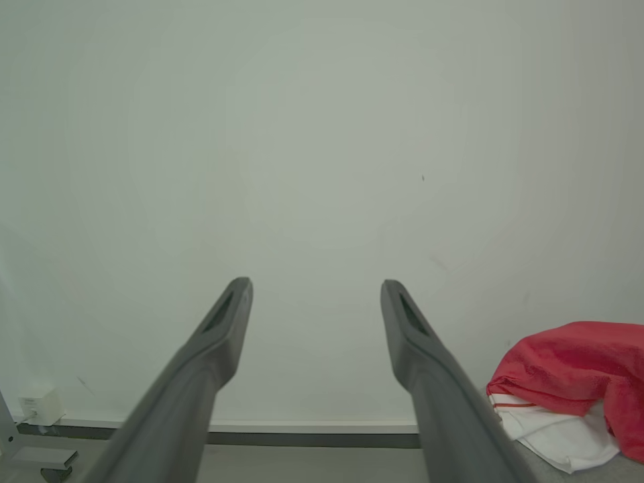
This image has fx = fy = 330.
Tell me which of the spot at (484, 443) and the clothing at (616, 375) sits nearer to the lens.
The spot at (484, 443).
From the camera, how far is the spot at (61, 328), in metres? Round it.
0.79 metres.
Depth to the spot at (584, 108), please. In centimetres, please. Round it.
54 centimetres.
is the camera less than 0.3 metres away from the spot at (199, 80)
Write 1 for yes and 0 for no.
0
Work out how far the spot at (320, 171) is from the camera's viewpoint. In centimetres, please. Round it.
63 centimetres.
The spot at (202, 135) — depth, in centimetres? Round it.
65 centimetres.
